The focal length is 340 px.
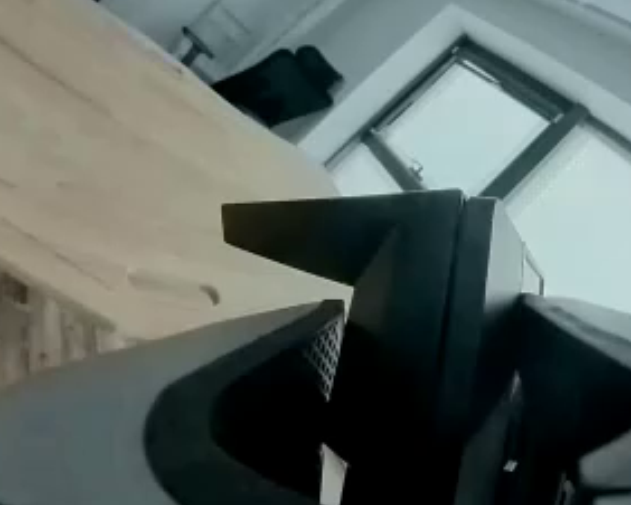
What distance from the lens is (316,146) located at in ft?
6.739

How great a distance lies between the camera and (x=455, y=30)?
166.6 cm

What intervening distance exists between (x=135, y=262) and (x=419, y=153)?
1.742 meters

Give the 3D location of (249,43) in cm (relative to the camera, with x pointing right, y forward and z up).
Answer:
(-61.1, 238.6, 157.5)

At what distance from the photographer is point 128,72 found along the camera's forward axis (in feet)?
2.120

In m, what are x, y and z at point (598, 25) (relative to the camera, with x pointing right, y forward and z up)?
(1.266, 0.929, 0.977)

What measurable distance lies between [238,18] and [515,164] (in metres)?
2.257

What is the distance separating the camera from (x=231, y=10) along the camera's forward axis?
7.052 ft

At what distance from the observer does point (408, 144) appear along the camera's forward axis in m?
1.922

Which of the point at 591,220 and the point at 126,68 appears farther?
the point at 591,220

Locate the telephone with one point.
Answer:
[412, 387]

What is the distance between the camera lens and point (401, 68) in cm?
179.1

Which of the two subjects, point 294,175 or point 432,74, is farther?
point 432,74

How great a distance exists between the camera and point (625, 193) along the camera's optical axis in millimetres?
1116

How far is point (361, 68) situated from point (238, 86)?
74.6 centimetres

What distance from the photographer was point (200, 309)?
1.580 ft

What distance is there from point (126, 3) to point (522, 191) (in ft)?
8.985
